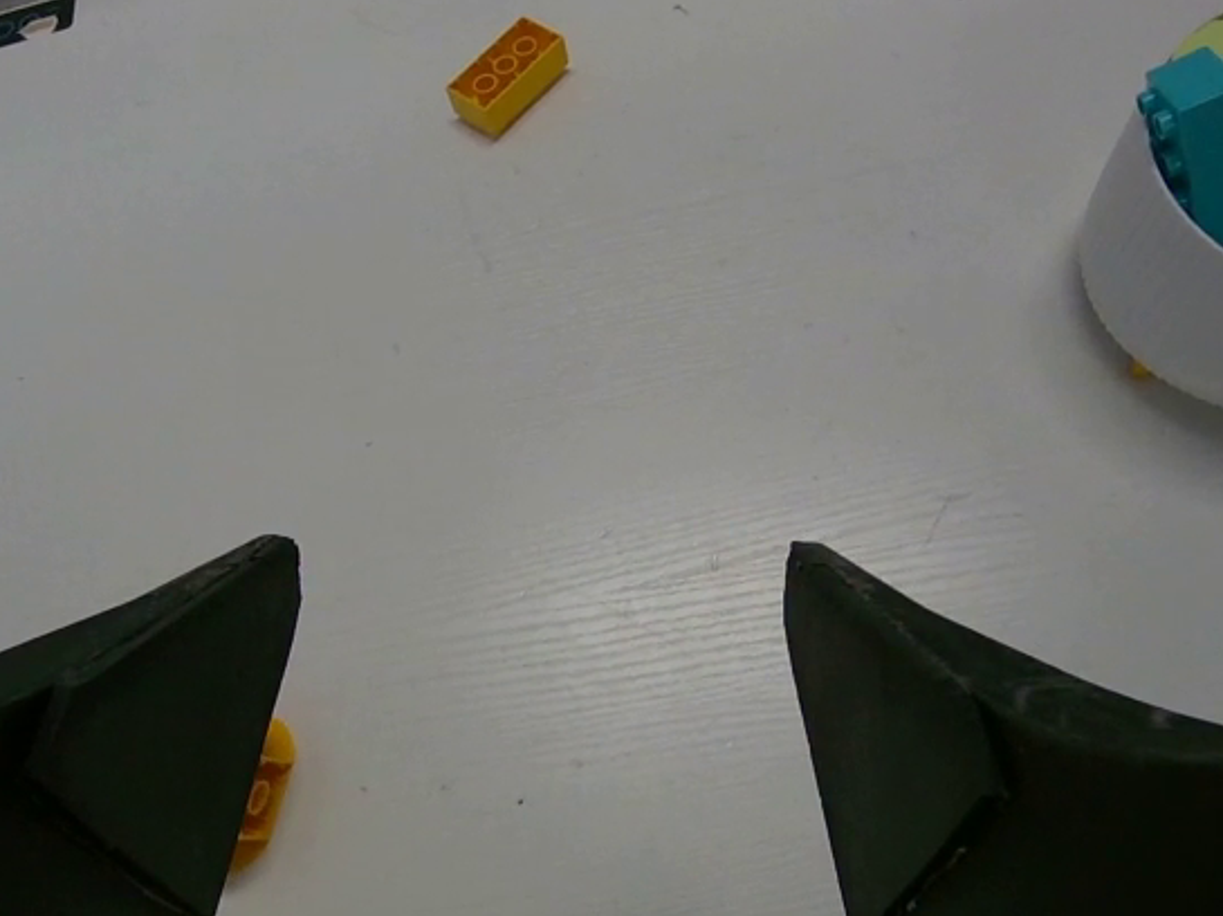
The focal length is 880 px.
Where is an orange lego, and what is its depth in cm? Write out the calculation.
Position in the image: (523, 66)
Edges: (463, 120), (554, 34)
Size in the image = √((554 − 463)² + (120 − 34)²) = 125 px
Real size ≈ 7.1 cm
Depth = focal length × real size / size in the image = 880 × 7.1 / 125 = 50.0 cm
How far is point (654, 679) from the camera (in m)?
0.36
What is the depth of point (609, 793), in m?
0.34
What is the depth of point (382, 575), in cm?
39.6
